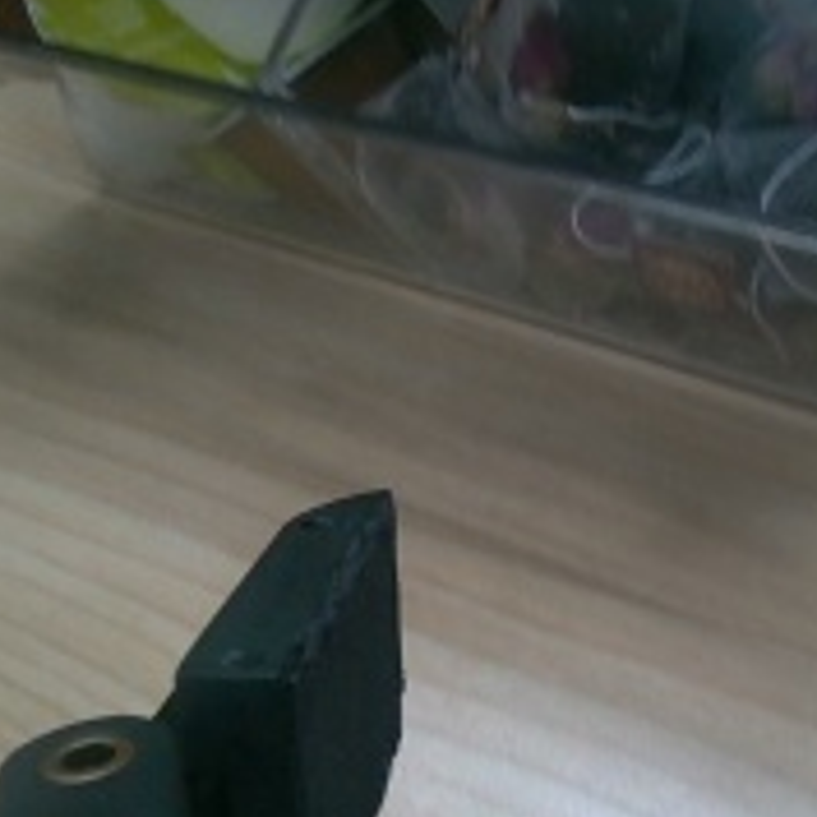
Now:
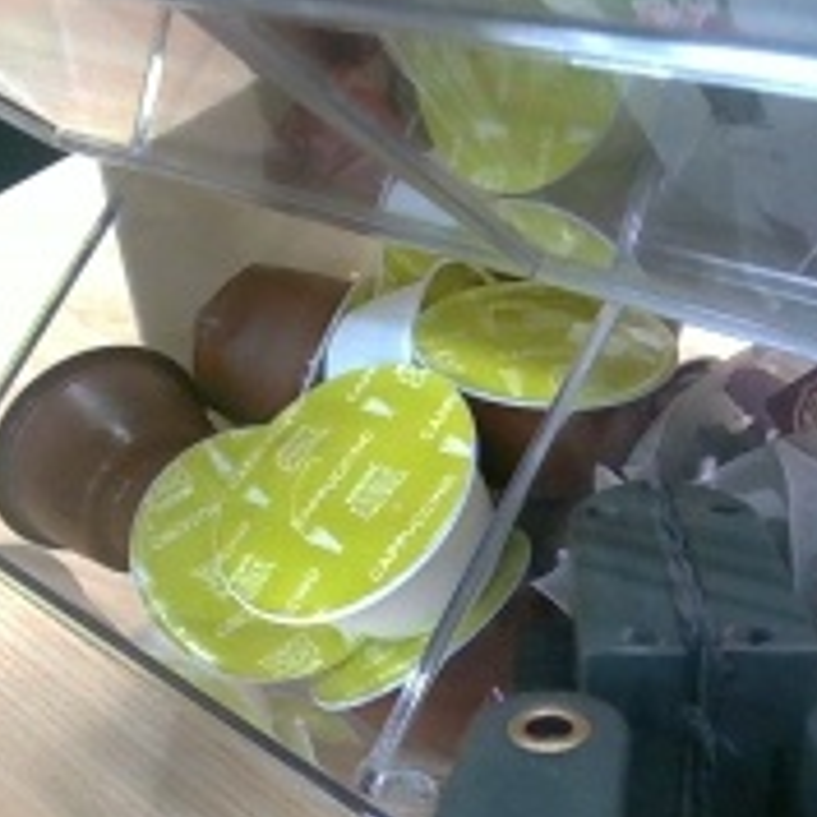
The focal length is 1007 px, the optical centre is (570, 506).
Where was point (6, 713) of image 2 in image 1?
out of view
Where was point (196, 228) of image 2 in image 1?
out of view
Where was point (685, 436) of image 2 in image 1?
out of view
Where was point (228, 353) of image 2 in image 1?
out of view
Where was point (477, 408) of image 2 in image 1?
out of view
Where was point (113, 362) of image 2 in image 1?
out of view
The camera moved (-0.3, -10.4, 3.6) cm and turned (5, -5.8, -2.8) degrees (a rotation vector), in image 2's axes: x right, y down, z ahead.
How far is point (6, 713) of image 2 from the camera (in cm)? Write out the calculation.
Same point in image 1: out of view, so can't triangulate
Depth by eye: about 27.1 cm
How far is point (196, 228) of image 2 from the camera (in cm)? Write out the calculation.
Same point in image 1: out of view, so can't triangulate
Depth by eye: about 23.6 cm
